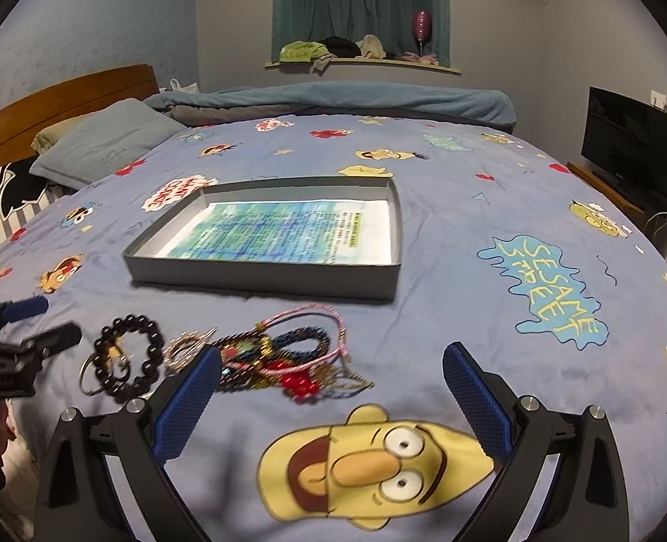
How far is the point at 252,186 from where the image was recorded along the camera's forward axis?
0.379m

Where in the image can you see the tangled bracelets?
(283, 353)

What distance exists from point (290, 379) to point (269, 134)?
2.716ft

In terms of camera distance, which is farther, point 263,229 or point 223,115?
point 223,115

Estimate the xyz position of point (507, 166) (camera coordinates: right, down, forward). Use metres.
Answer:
(0.407, -0.242, 0.515)

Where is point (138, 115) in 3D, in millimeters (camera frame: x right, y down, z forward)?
(-902, -722, 882)

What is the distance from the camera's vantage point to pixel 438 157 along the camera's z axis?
54.0cm

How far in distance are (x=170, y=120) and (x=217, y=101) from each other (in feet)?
0.828

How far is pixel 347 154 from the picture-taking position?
1.855 feet

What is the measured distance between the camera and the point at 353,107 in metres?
1.035

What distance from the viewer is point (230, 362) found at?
169mm

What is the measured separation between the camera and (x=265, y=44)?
1.683m

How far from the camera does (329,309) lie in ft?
0.697

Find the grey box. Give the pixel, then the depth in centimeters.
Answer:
[267, 283], 22.5 centimeters

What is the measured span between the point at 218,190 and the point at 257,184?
0.069 meters

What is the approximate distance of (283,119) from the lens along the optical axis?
0.995m

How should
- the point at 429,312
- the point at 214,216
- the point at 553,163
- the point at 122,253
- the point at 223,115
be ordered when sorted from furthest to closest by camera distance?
the point at 223,115 > the point at 553,163 > the point at 214,216 > the point at 122,253 > the point at 429,312

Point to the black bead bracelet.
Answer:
[130, 358]

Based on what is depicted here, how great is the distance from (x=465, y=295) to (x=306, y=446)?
17.4 centimetres
